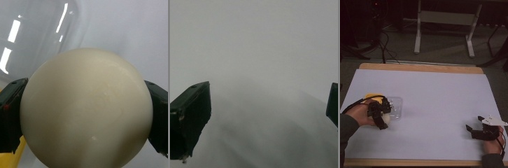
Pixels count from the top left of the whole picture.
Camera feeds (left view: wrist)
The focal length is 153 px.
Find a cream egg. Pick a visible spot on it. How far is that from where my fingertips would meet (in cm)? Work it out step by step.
Where the fingertips would meet: at (79, 94), depth ≈ 11.4 cm
Cream egg: at (86, 110), depth ≈ 6.9 cm
Ahead = object depth - fingertip depth = 6.9 - 11.4 = -4.5 cm
Right of the fingertips ≈ -0.1 cm
Down from the fingertips ≈ 0.4 cm
Distance = √(ahead² + right² + down²) = √((-4.5)² + (-0.1)² + 0.4²) = 4.5 cm
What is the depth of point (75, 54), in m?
0.074
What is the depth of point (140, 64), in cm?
14.6
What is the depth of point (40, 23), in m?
0.142
